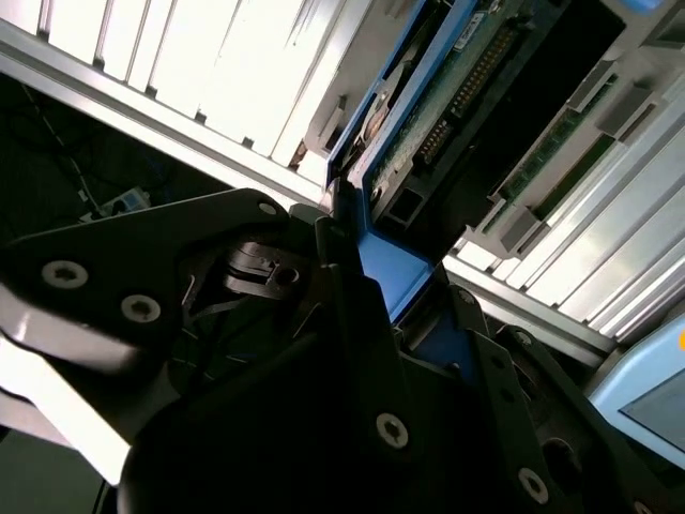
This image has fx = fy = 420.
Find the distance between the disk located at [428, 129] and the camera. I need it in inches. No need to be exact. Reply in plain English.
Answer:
The camera sees the disk located at [428, 129] at a depth of 5 inches.
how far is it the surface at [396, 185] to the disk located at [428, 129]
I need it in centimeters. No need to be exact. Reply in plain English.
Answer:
In the real scene, the surface at [396, 185] and the disk located at [428, 129] are separated by 2 centimeters, point to point.
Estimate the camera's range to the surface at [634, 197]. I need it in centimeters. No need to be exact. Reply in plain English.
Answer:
Looking through the camera, the surface at [634, 197] is about 35 centimeters away.
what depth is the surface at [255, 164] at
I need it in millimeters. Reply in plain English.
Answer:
The surface at [255, 164] sits 344 millimeters from the camera.
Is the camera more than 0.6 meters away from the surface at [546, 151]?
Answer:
Nope
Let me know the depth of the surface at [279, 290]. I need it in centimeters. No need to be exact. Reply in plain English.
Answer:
The surface at [279, 290] is at a depth of 11 centimeters.
